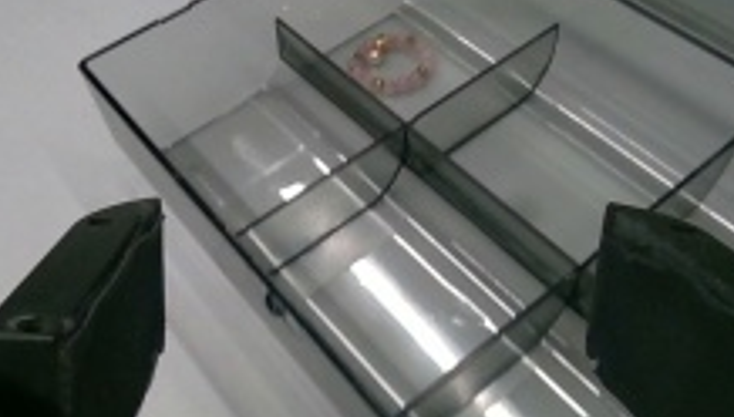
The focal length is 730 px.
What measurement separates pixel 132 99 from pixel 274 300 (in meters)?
0.090

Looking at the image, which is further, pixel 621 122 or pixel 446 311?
pixel 621 122

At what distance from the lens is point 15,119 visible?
0.790 ft

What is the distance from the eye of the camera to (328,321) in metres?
0.191

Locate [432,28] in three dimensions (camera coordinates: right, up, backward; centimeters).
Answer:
(2.2, 6.2, -25.4)

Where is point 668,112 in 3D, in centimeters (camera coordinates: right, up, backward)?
(8.6, 2.8, -21.8)

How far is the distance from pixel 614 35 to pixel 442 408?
0.396 feet

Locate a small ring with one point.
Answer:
(392,58)

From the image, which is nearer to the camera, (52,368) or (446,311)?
(52,368)

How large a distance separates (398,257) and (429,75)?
7.0cm

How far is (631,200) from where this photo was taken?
0.683 feet

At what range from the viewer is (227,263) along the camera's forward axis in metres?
0.178

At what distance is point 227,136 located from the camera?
0.229 m

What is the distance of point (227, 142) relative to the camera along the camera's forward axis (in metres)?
0.228

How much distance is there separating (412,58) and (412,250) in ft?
0.247

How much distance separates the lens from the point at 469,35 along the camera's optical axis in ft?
0.820

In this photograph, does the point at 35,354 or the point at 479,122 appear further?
the point at 479,122

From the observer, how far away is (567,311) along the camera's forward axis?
186 millimetres
